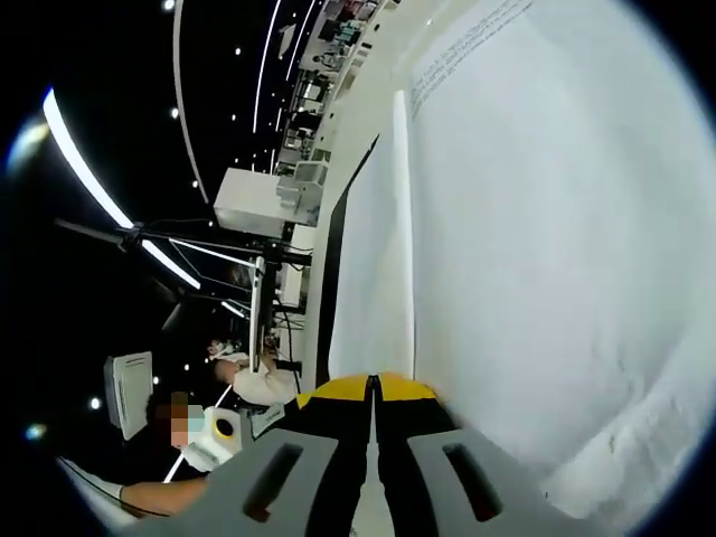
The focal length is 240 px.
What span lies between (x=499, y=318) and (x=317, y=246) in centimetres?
53.4

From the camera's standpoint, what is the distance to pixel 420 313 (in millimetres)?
106

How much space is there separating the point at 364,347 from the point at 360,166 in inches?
9.53

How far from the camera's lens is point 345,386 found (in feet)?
0.312

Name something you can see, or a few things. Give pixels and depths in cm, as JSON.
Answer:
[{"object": "white page", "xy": [561, 224], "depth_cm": 4.7}]

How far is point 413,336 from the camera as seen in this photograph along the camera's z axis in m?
0.108

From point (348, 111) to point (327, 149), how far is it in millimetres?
2285

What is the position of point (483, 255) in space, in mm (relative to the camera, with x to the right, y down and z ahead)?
(40, -6, 75)

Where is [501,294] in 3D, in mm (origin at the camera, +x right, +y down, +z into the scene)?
(42, 7, 65)

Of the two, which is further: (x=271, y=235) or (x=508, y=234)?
(x=271, y=235)

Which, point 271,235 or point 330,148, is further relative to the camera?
point 271,235

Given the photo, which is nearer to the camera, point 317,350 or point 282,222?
point 317,350

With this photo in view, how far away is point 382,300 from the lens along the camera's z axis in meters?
0.153

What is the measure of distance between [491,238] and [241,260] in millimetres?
533

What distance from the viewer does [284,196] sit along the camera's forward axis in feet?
11.984

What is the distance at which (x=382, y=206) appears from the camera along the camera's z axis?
0.186 meters

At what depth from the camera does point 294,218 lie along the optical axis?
4.072 meters

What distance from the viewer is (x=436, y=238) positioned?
0.103 m
